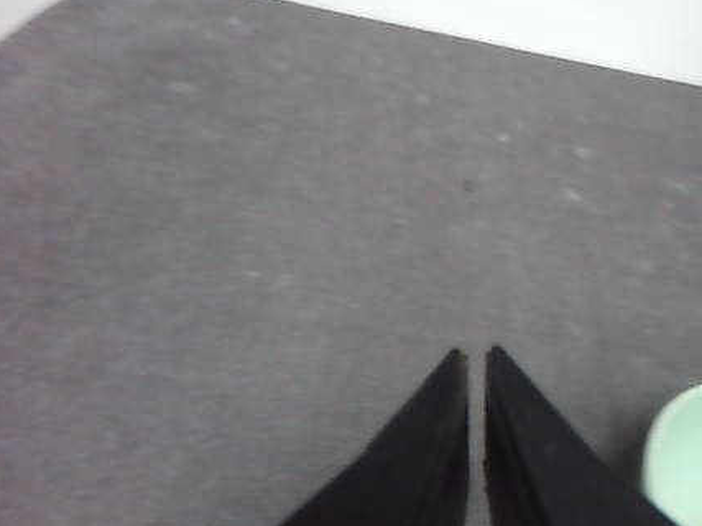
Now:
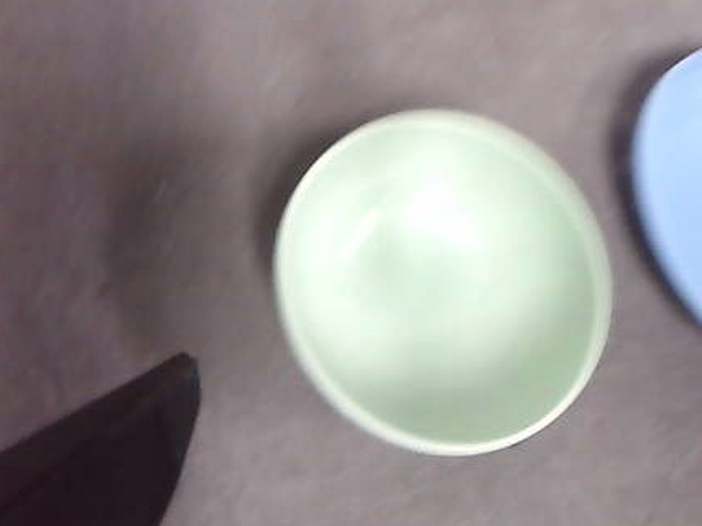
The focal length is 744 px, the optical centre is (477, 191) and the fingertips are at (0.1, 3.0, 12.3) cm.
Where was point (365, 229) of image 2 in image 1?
out of view
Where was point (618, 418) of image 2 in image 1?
out of view
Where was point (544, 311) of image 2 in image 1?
out of view
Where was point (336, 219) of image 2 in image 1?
[698, 464]
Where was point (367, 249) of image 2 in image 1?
out of view
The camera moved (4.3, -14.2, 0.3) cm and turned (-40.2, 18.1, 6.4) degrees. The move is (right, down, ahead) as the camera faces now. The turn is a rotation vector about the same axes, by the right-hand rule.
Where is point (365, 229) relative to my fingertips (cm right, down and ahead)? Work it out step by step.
Same point in image 1: out of view, so can't triangulate
Estimated depth ≈ 33.0 cm
Right of the camera = (x − centre x) × depth / focal length = (365 − 477) × 33.0 / 744 = -5.0 cm
Down from the camera = (y − centre y) × depth / focal length = (229 − 191) × 33.0 / 744 = 1.7 cm
From the fingertips = (right, down, depth) − fingertips = (-5.0, 1.7, 33.0) − (0.1, 3.0, 12.3) = (-5.1, -1.3, 20.7) cm
Is that point where the fingertips would close? no
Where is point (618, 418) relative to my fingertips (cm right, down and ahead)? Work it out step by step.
Same point in image 1: out of view, so can't triangulate
Estimated depth ≈ 35.9 cm
Right of the camera = (x − centre x) × depth / focal length = (618 − 477) × 35.9 / 744 = 6.8 cm
Down from the camera = (y − centre y) × depth / focal length = (418 − 191) × 35.9 / 744 = 11.0 cm
From the fingertips = (right, down, depth) − fingertips = (6.8, 11.0, 35.9) − (0.1, 3.0, 12.3) = (6.7, 8.0, 23.6) cm
Is that point where the fingertips would close? no
